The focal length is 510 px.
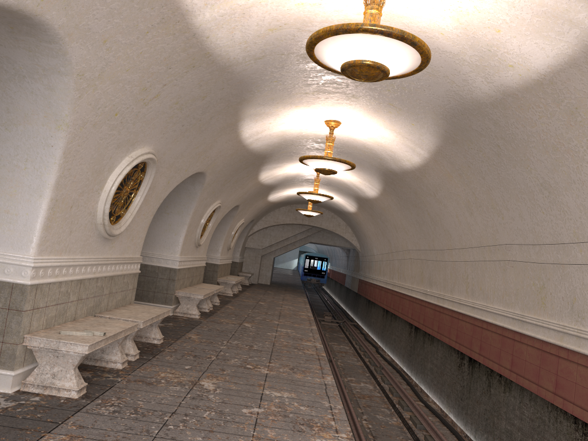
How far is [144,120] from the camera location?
5635mm

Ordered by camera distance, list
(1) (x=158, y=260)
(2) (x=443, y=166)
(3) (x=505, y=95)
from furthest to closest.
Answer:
(1) (x=158, y=260) > (2) (x=443, y=166) > (3) (x=505, y=95)

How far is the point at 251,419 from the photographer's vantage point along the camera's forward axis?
15.7ft

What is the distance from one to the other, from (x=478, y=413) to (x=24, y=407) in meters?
6.78

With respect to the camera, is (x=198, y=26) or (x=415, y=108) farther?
(x=415, y=108)

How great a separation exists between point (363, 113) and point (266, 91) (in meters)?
1.88

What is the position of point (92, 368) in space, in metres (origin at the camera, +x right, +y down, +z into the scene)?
(-2.26, 1.67, 5.72)

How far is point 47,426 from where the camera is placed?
394 cm

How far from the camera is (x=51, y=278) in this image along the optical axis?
5.06m

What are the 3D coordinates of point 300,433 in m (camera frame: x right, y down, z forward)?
(0.05, 1.92, 4.57)

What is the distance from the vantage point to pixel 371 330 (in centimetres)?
1934

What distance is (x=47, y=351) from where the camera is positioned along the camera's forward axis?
4686 millimetres

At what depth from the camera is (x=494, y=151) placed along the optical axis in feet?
21.3

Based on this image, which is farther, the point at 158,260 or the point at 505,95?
the point at 158,260

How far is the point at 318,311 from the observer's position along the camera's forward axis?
27.1 metres

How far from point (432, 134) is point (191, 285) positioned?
7208 mm

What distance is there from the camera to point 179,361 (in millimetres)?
6655

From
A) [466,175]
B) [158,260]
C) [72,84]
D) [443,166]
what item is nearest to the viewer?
[72,84]

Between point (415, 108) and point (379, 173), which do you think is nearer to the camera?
point (415, 108)

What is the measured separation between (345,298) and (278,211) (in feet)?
27.6

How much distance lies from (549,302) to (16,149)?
612 centimetres

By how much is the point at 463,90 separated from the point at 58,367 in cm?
515

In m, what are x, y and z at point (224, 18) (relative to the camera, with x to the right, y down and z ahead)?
(-0.64, -1.86, 4.71)
